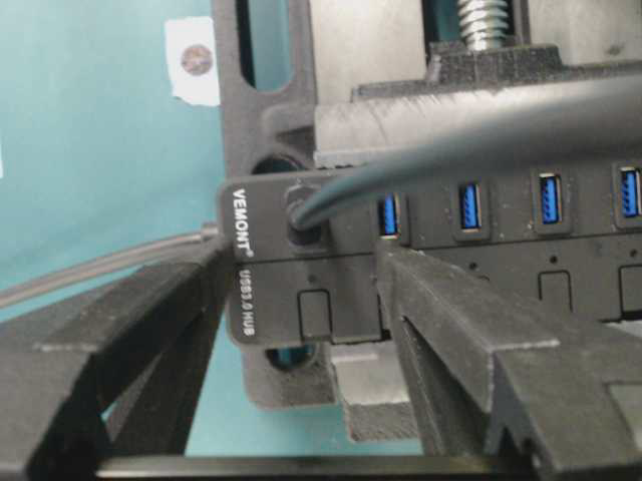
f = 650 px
From the lens, the surface at (303, 234) is about 16 centimeters away.
In the real scene, the surface at (345, 103) and the surface at (303, 234) are separated by 4 centimeters, point to point.
The distance from the camera to the surface at (221, 222) comes out to 17 centimeters.
The estimated depth of the surface at (345, 103) from the camera is 17 centimeters.
The camera sees the surface at (575, 308) at a depth of 17 centimeters.
